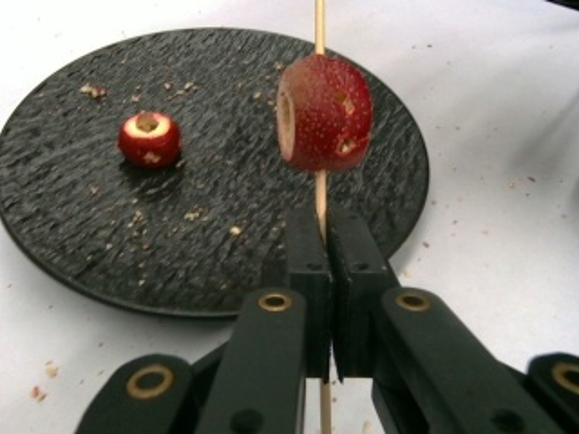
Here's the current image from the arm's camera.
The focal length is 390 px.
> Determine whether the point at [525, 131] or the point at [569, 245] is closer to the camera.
point at [569, 245]
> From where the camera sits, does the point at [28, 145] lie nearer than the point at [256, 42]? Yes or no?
Yes
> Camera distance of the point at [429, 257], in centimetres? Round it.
19
